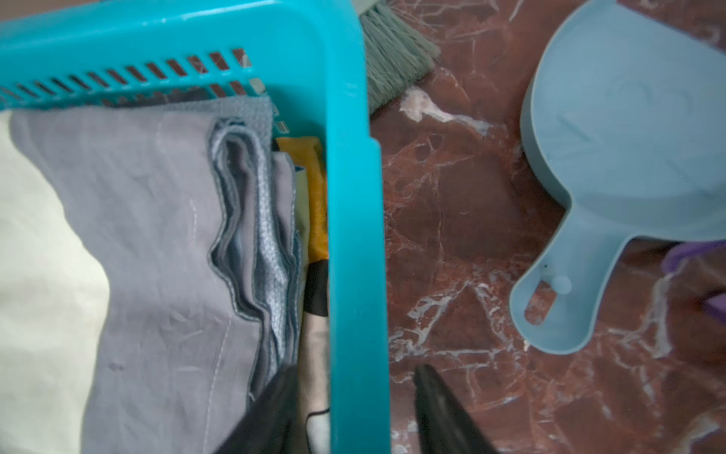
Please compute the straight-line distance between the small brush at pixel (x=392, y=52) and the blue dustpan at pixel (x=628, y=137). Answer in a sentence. The distance of the small brush at pixel (x=392, y=52) from the blue dustpan at pixel (x=628, y=137) is about 16.0 cm.
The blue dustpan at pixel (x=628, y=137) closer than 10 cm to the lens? No.
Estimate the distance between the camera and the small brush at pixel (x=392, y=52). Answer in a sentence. From where the picture was taken, the small brush at pixel (x=392, y=52) is about 18.4 cm away.
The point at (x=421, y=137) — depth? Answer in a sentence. The camera depth at the point at (x=421, y=137) is 18.2 cm.
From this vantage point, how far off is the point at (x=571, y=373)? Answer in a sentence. The camera sees the point at (x=571, y=373) at a depth of 15.4 cm.
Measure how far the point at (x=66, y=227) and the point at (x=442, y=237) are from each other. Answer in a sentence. A straight line from the point at (x=66, y=227) to the point at (x=442, y=237) would be 20.9 cm long.
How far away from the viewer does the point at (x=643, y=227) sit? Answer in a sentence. The distance from the camera to the point at (x=643, y=227) is 14.3 cm.
